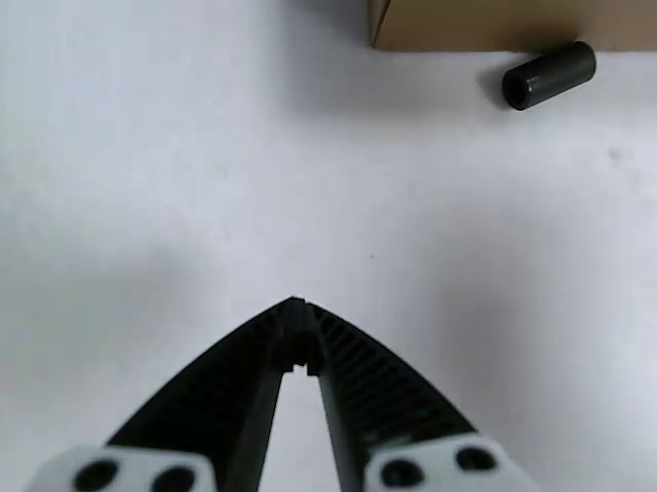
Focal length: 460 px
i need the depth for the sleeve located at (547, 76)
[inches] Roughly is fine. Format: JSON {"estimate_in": 8}
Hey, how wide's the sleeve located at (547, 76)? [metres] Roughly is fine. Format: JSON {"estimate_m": 0.02}
